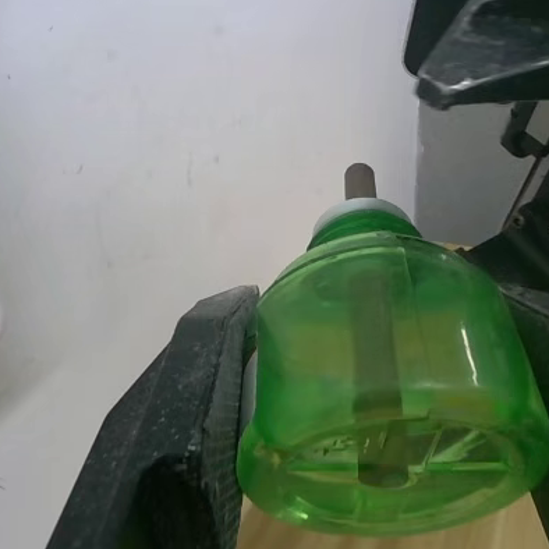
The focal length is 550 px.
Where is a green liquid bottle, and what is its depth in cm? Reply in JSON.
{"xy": [400, 422], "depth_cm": 6.5}
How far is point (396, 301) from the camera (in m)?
0.07
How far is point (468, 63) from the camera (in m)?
0.07
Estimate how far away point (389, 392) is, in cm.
6.4
